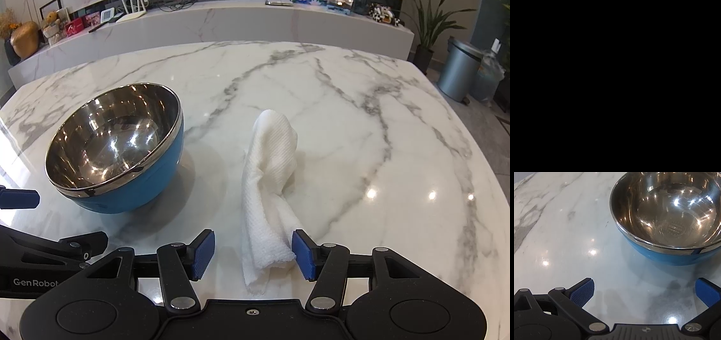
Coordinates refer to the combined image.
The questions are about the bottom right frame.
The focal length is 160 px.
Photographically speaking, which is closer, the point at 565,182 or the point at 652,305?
the point at 652,305

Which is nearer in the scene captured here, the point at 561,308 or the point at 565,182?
the point at 561,308

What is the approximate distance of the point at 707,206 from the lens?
15.6cm

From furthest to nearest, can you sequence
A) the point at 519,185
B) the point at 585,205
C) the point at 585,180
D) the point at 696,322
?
1. the point at 519,185
2. the point at 585,180
3. the point at 585,205
4. the point at 696,322

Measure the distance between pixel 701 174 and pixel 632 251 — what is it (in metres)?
0.126

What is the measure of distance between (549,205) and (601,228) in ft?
0.493

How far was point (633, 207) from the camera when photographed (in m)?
0.166

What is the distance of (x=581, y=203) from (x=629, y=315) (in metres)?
0.204

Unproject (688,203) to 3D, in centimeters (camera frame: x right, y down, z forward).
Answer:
(8.1, -6.1, 16.9)

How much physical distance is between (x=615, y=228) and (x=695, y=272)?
4.78 inches

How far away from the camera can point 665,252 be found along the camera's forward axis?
4.57 inches

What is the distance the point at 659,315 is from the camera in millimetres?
156

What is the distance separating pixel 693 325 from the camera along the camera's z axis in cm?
5.9

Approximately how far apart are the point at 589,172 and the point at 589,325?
1.108ft

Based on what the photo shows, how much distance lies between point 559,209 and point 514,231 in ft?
0.398

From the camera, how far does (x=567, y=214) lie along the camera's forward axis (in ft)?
0.881

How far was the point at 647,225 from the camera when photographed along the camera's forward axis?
0.549 feet

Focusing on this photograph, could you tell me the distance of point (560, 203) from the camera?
0.293m

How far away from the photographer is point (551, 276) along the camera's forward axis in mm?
215

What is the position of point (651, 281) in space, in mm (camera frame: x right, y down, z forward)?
(36, 29, 175)

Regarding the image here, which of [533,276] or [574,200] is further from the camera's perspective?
[574,200]

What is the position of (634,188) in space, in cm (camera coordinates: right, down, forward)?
(1.7, -7.4, 16.7)

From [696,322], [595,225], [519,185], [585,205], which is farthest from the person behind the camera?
[519,185]
